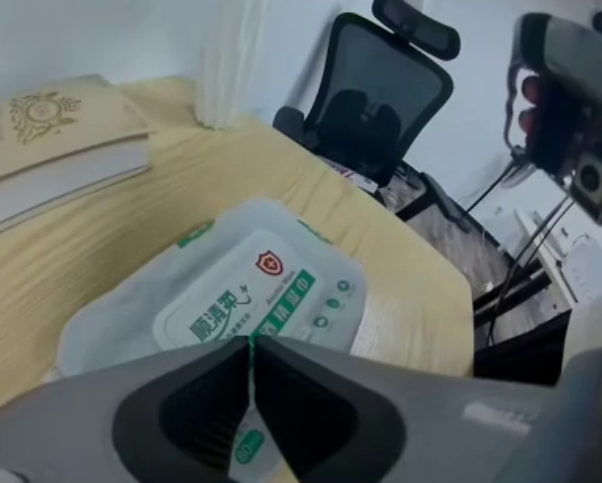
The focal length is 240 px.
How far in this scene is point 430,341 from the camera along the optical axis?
9.40 inches

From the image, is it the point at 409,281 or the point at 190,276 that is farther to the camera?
the point at 409,281

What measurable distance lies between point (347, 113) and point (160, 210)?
2.907ft

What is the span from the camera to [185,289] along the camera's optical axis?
11.0 centimetres

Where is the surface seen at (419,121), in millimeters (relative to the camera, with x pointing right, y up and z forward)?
(502, 478, 880)

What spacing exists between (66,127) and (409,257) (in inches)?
15.23

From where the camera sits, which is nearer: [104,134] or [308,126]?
[104,134]

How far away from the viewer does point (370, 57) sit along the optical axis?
0.737 metres

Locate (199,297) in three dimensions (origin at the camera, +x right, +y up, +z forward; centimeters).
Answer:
(-5.0, -2.9, 11.0)

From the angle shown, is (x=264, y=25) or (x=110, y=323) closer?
(x=110, y=323)

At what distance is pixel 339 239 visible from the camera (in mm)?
260

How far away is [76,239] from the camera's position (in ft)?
0.407

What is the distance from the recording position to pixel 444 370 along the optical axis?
0.740 feet

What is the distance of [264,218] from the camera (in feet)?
0.558

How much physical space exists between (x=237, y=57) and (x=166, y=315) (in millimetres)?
255

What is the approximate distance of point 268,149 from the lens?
0.301 m

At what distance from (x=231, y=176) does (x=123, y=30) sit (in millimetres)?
269

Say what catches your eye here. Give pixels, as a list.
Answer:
- tan book (16,151)
